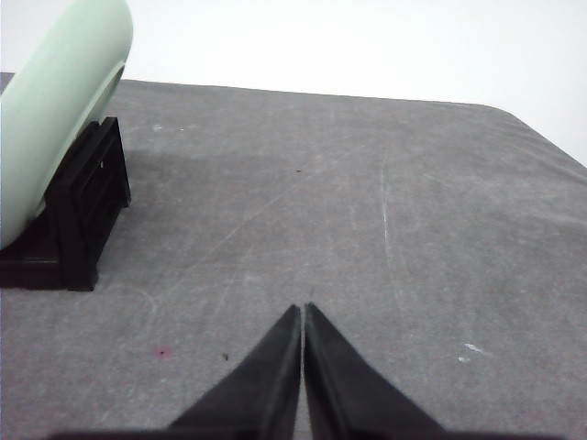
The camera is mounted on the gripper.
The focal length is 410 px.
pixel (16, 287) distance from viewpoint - 10.8 inches.
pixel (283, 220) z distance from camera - 14.7 inches.
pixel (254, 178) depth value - 17.0 inches.
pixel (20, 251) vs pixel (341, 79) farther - Pixel (341, 79).
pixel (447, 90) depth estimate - 27.5 inches.
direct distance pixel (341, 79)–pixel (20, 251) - 21.3 inches.
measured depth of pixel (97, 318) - 10.3 inches.
